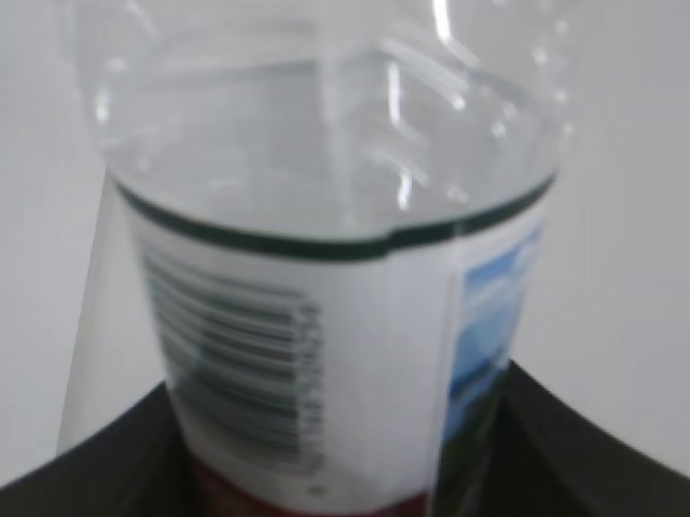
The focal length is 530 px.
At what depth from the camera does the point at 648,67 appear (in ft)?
0.843

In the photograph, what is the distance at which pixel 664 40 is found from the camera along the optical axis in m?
0.257

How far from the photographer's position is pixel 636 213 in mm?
250

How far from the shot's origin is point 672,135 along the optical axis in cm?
25.0

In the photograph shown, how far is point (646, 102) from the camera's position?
255mm

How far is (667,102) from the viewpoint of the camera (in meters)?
0.253
